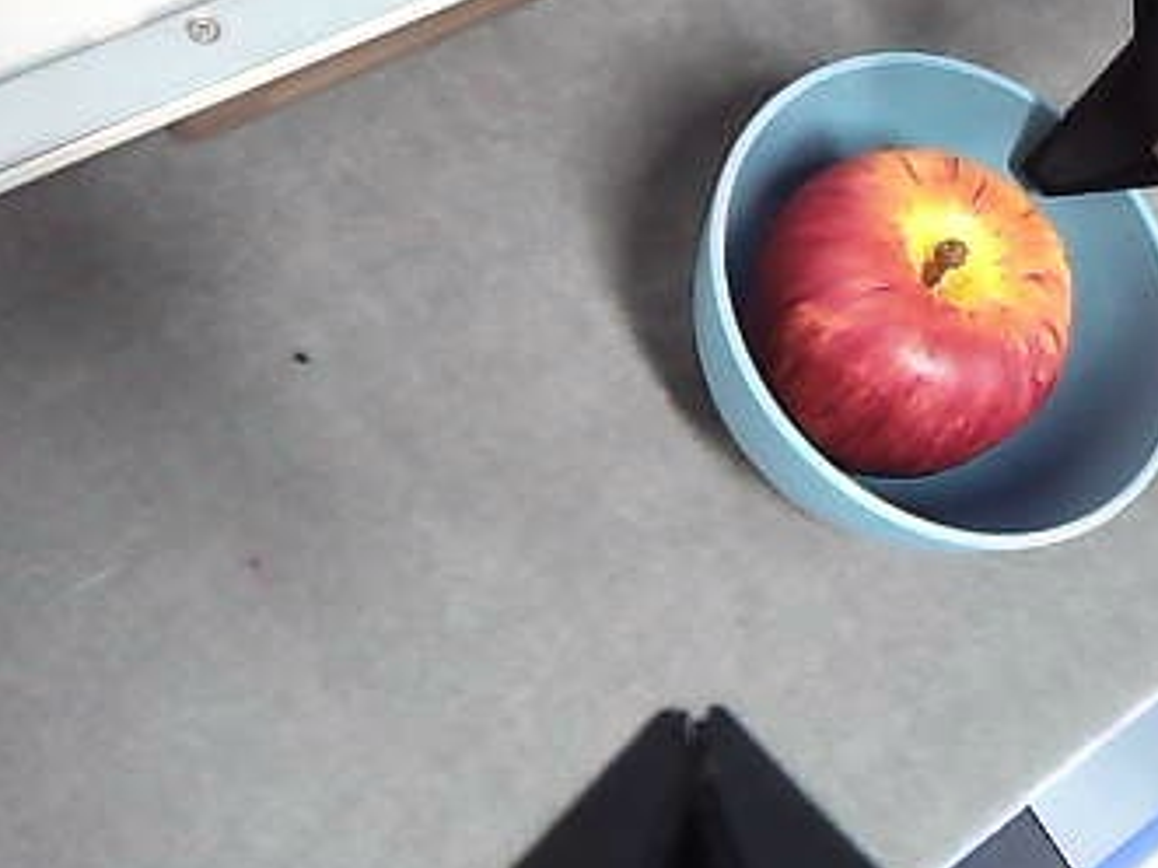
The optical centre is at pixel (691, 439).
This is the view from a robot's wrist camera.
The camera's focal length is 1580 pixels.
Question: From the gripper camera's point of view, where exactly is the apple? Please answer with x, y, z in centimetres using the axes x right, y up, z backward.
Answer: (4.8, 2.7, -34.6)

